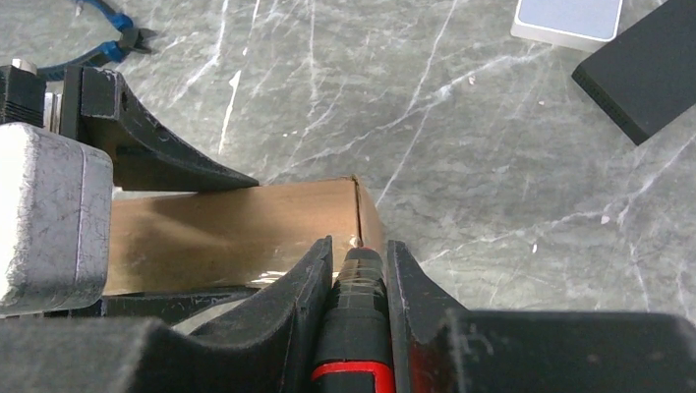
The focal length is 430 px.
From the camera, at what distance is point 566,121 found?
423 mm

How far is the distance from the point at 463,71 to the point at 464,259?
7.98 inches

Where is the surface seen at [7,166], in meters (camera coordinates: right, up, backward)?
(-0.073, 0.006, -0.097)

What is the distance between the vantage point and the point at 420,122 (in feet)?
1.46

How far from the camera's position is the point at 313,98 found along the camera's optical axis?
47.1cm

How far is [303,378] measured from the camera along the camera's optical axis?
9.3 cm

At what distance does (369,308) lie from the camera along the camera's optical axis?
10.8cm

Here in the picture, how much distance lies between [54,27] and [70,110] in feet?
1.62

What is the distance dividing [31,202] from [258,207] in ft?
0.52

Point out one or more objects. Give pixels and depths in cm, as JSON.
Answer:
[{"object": "white-grey case", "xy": [566, 6], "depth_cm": 43.0}, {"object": "red-and-black utility knife", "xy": [353, 356], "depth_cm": 9.3}, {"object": "black block", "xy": [670, 60], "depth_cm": 39.7}]

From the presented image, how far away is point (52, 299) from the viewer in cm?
10.2

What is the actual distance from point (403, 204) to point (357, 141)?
0.08 m

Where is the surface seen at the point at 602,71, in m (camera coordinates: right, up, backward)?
(0.253, 0.125, -0.404)

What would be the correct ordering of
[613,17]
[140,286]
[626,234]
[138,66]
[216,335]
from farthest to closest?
[138,66] > [613,17] > [626,234] > [140,286] > [216,335]

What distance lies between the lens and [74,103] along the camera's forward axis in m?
0.16

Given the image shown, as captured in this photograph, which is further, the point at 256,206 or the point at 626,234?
the point at 626,234

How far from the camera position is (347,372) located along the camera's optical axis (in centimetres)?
9.0

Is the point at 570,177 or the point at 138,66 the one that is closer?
the point at 570,177
